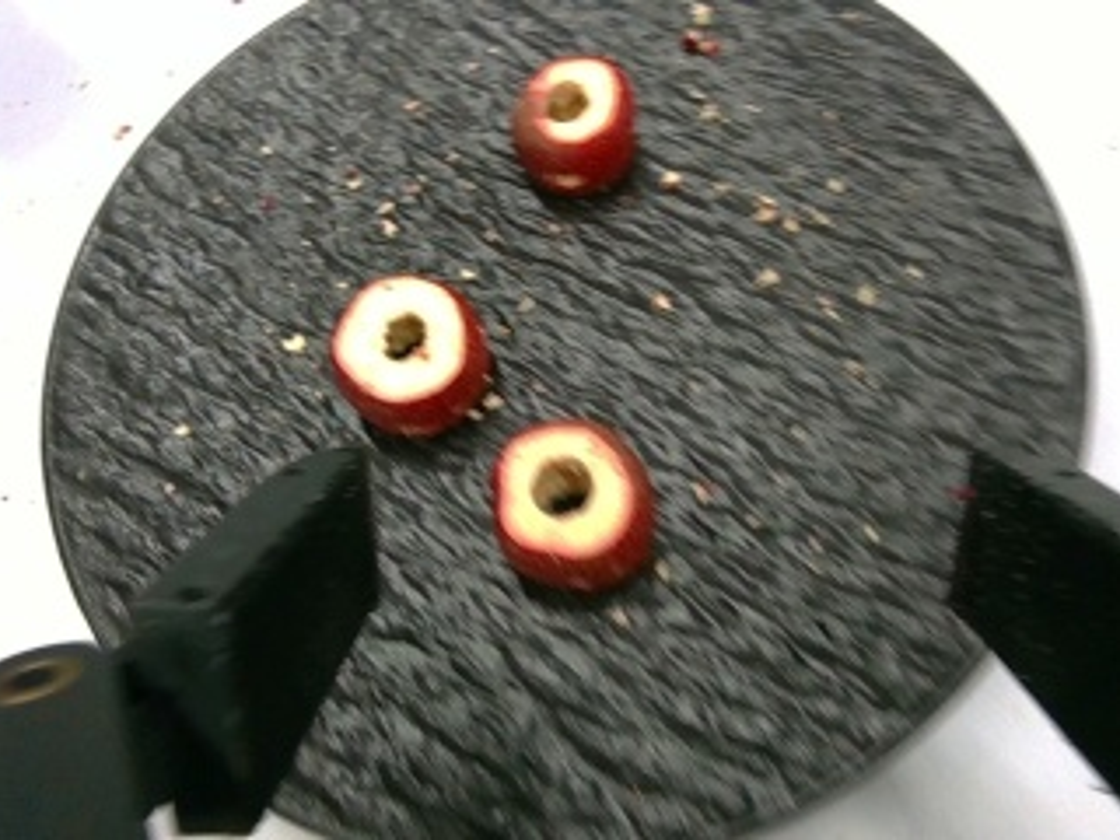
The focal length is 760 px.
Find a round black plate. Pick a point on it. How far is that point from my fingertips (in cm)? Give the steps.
Where the fingertips would meet: pixel (657, 463), depth ≈ 11.2 cm
Round black plate: pixel (834, 351), depth ≈ 15.7 cm
Ahead = object depth - fingertip depth = 15.7 - 11.2 = 4.5 cm
Right of the fingertips ≈ 4.0 cm
Down from the fingertips ≈ -2.0 cm
Straight-line distance = √(ahead² + right² + down²) = √(4.5² + 4.0² + (-2.0)²) = 6.3 cm
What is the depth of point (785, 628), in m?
0.134
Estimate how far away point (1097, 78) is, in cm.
18.8
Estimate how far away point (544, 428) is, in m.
0.139
